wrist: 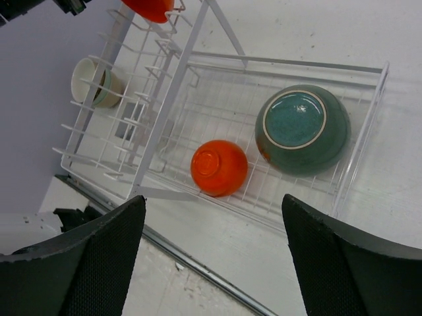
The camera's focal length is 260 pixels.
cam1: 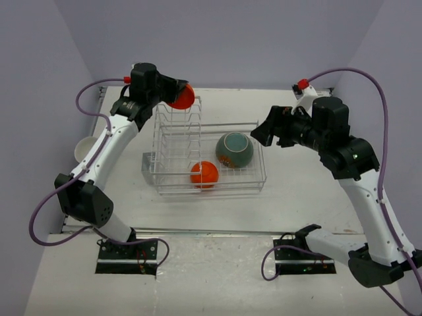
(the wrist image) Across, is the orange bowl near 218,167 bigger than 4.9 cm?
Yes

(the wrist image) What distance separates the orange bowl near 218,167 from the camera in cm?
It's 43.7 cm away.

